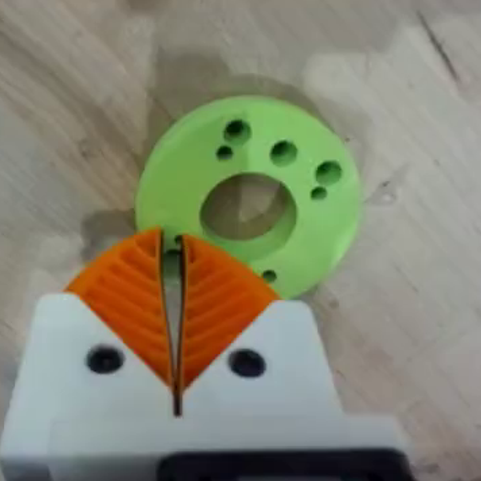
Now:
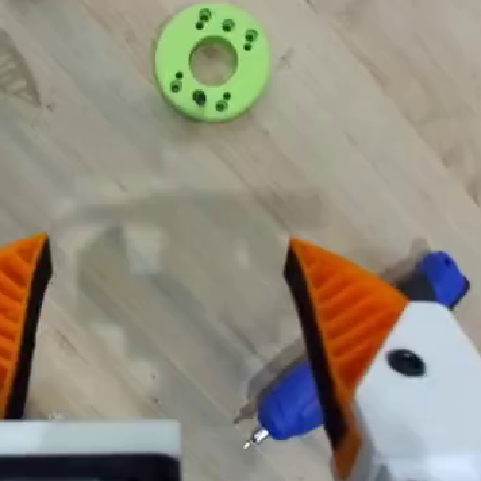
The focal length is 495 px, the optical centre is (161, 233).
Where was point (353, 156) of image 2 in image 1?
[480, 335]
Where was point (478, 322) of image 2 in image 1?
out of view
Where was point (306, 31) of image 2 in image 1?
[438, 137]
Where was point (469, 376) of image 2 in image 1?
on the gripper
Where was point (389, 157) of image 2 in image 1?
out of view
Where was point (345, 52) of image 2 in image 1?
out of view
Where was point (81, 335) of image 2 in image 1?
out of view
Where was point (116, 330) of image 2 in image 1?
out of view
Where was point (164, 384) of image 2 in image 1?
out of view
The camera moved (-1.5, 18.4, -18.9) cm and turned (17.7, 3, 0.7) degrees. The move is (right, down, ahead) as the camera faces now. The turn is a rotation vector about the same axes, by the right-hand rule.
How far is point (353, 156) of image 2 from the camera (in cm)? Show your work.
Same point in image 1: (480, 335)
Lens distortion: small
Corrected for the turn = (480, 335) rotated by (-17.7, -3, -0.7) degrees = (482, 500)
Disparity in y = 500 − 156 = 344 px
Pixels from centre = 500 − 233 = 267 px
Depth = (focal length × move down − pixels from centre × move ahead) ÷ disparity = (495 × 18.4 − 267 × (-18.9)) ÷ 344 = (9108 − (-5046.3)) ÷ 344 = 14154.3 ÷ 344 = 41.1 cm
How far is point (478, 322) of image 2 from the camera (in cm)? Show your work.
Same point in image 1: out of view, so can't triangulate
Depth by eye ≈ 43.5 cm
